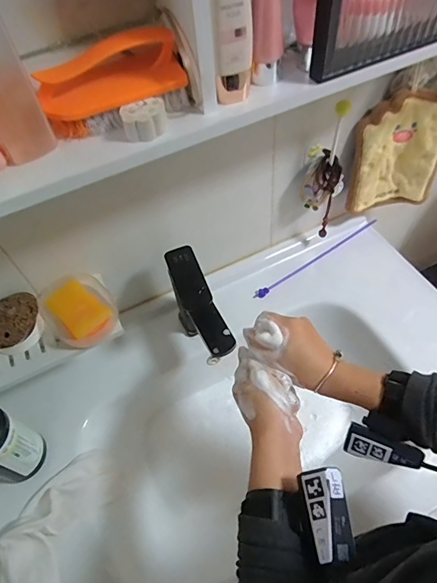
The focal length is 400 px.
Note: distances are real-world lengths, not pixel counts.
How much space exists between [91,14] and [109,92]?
2.77 inches

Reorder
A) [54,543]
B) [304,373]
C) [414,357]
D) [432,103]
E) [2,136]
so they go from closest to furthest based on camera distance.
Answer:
[2,136]
[304,373]
[54,543]
[432,103]
[414,357]

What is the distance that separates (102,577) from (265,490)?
1.034 ft

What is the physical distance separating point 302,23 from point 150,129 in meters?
0.189

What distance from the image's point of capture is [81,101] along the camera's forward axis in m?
0.372

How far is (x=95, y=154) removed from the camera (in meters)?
0.382

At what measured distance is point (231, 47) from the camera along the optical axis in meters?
0.361

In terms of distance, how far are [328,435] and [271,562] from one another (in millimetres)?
385

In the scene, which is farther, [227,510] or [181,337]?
[181,337]

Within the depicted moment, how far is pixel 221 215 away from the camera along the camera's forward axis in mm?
724

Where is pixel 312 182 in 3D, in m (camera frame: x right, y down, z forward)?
(0.150, -0.174, 0.644)

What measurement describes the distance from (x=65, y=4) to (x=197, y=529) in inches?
25.94

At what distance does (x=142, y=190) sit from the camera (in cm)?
65.2

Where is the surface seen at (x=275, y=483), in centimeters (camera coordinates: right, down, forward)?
(5.0, 16.9, 35.4)

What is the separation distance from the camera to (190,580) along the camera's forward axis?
1.745ft

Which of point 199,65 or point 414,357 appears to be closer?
point 199,65

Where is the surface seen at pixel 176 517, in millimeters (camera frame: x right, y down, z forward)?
(-62, 337, 600)

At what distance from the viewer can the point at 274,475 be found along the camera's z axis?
0.359 metres

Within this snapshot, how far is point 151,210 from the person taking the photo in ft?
2.192

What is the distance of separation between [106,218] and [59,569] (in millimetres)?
487

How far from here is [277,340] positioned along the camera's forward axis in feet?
1.426

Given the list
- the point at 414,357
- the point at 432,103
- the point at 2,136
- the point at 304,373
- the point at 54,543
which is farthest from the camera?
the point at 414,357

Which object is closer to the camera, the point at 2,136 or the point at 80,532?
the point at 2,136
